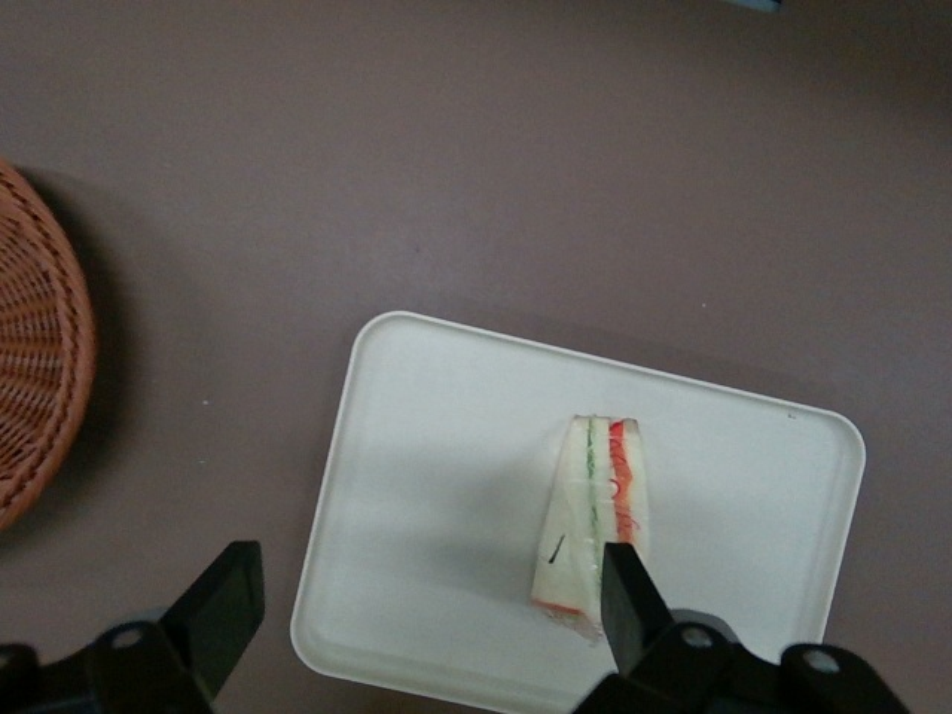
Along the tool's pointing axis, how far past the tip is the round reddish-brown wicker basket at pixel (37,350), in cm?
24.0
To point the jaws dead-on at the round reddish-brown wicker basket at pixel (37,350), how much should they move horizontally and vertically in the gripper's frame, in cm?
left 29.1 / up 2.3
